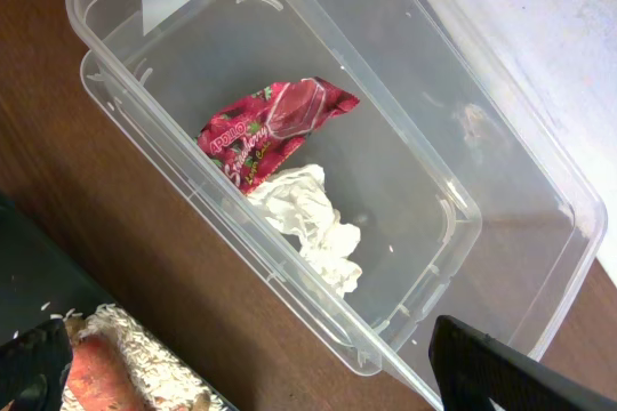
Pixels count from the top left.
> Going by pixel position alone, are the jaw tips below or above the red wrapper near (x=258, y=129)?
Below.
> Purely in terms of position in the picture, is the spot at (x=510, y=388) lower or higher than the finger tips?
Lower.
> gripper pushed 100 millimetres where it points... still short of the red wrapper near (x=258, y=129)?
Yes.
